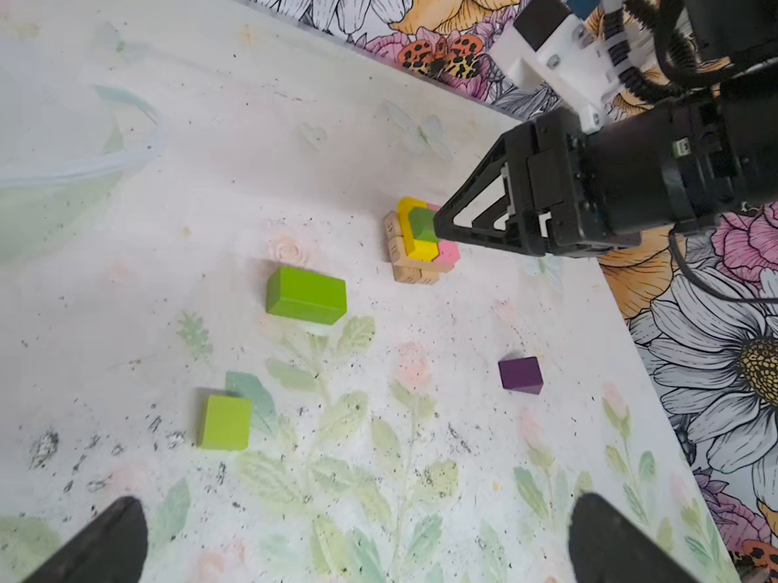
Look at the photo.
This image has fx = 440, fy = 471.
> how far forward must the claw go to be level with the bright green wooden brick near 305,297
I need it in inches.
Approximately 9.7in
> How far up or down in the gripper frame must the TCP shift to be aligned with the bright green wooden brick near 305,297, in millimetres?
86mm down
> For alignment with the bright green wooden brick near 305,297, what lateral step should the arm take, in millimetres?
41mm left
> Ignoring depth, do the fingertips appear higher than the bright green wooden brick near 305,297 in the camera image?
No
